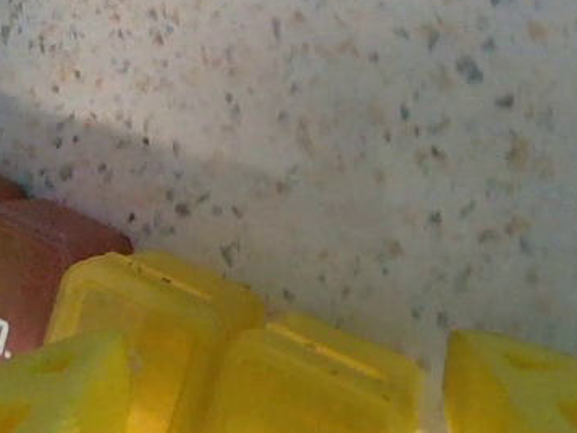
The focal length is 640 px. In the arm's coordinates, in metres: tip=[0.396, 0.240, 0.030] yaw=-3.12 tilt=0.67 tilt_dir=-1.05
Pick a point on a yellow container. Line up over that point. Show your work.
Yellow container: pixel (309, 414)
Spot straight below the gripper: (288, 364)
Gap right in the image: about 0.005 m
Gap up in the image: about -0.006 m
Image right, in the arm's axes = (cos(yaw), sin(yaw)) = (cos(-3.12), sin(-3.12)) = (-1.000, -0.022)
Image up, in the arm's axes = (-sin(yaw), cos(yaw)) = (0.022, -1.000)
Move = gap right * image right + gap up * image up = 0.005 * (-1.000, -0.022) + (-0.006) * (0.022, -1.000) = (-0.005, 0.006) m
Goal = tip + move = (0.396, 0.240) + (-0.005, 0.006) = (0.391, 0.246) m
Length of the move = sqrt((-0.005)^2 + 0.006^2) = 0.008 m
Lined up already (within 0.02 m)? 0.008 < 0.02, so yes
